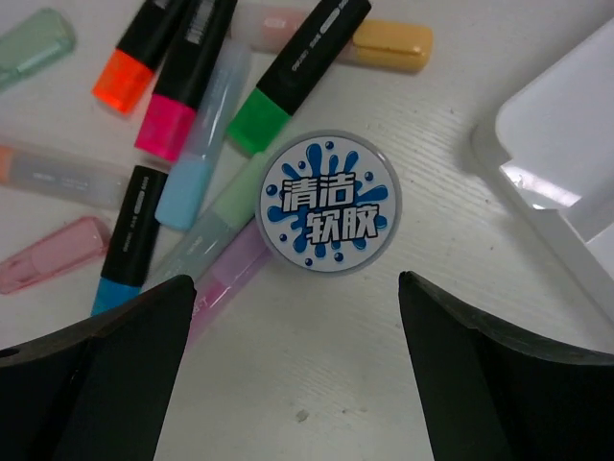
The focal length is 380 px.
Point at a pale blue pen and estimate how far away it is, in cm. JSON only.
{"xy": [190, 175], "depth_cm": 22.3}
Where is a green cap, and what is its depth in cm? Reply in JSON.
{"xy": [261, 119], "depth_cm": 21.7}
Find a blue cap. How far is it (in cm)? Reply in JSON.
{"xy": [111, 295], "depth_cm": 22.9}
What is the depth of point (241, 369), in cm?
23.5
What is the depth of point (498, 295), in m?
0.220
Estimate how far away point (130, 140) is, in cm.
24.2
